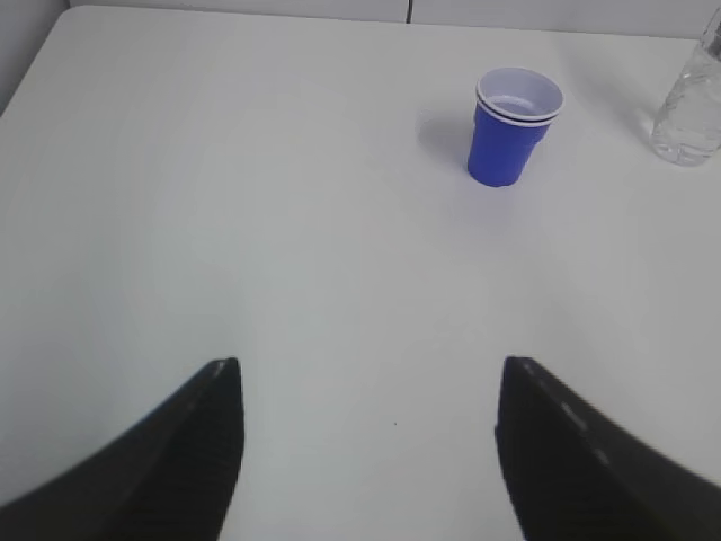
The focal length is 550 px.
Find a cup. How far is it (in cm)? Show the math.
Pixel: (519, 102)
Opposite edges: (471, 174), (534, 72)
Size in the image = √((534 − 471)² + (174 − 72)²) = 120 px
Actual size ≈ 10.5 cm
Depth = focal length × actual size / size in the image = 550 × 10.5 / 120 = 48.1 cm
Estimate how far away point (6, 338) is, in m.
0.379
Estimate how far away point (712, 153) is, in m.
0.553
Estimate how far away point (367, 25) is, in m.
0.687
